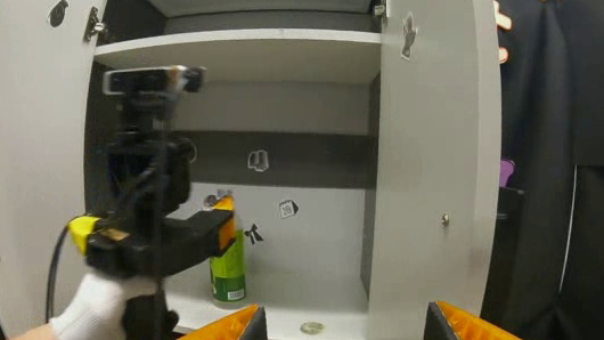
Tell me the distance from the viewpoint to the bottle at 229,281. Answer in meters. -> The depth is 0.552 m.
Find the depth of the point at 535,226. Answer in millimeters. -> Depth: 899 mm.
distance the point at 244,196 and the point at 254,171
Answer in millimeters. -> Roughly 62 mm in a straight line.
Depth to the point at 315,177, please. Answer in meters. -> 0.693 m from the camera.
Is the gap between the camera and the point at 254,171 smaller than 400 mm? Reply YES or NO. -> NO
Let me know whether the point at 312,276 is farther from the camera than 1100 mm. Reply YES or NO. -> NO
